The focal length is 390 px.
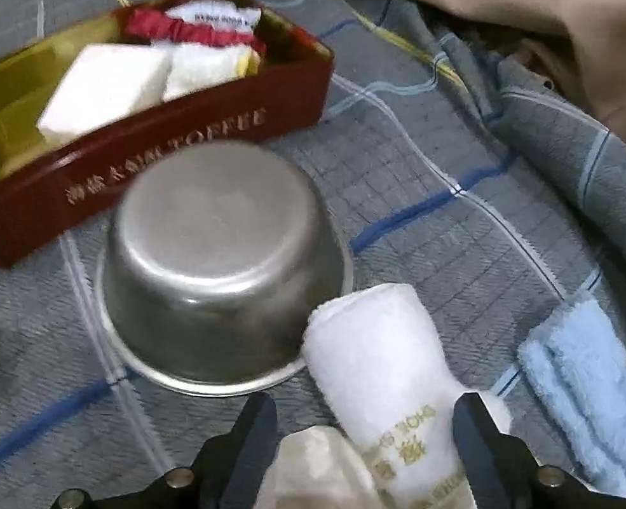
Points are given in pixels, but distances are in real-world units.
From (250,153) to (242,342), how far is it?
82 mm

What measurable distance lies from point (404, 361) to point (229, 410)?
74 mm

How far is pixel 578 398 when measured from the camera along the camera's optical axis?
14.4cm

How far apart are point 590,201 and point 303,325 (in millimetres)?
189

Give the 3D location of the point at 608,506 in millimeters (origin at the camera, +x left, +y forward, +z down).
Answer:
(-62, 52, 53)

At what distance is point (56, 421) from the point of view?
12.9 cm

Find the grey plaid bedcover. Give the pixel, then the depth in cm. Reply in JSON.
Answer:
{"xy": [431, 175], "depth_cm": 23.9}

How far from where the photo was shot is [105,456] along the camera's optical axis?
4.94 inches

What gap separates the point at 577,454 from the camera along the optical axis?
140 millimetres

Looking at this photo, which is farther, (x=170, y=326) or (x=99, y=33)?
(x=99, y=33)

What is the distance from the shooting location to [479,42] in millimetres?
293

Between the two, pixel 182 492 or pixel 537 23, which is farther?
pixel 537 23

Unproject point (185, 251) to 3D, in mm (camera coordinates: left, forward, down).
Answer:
(47, 139, -2)

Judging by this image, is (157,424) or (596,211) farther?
(596,211)

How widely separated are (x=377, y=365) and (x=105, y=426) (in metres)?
0.113

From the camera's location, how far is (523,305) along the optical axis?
0.192m

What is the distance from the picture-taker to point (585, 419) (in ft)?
0.464

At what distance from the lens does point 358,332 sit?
0.130 metres
